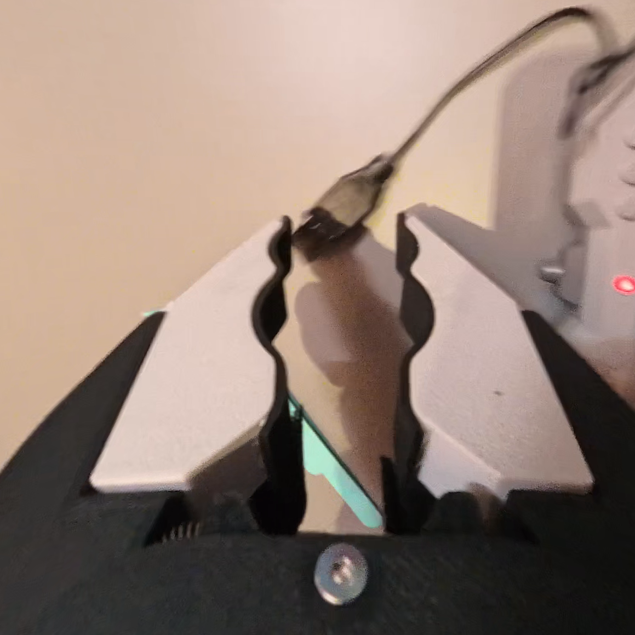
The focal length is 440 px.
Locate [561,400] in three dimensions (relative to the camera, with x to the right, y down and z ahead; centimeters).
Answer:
(4.1, 1.3, 7.3)

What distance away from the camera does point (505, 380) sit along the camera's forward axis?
0.077 metres

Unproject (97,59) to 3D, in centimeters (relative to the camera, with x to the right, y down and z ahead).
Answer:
(-9.0, -10.8, 17.7)

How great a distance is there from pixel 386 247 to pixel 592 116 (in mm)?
74

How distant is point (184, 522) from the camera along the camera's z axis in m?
0.070

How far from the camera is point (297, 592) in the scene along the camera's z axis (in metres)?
0.052

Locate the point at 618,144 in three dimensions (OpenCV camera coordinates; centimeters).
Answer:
(7.0, -4.1, 9.4)

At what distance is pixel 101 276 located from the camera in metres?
0.206

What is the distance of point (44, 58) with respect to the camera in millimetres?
186

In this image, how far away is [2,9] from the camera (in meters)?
0.187

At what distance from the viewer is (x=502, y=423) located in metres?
0.071

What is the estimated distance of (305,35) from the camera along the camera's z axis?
144 millimetres

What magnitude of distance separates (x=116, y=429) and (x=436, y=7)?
145 millimetres

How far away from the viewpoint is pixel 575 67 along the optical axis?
118mm
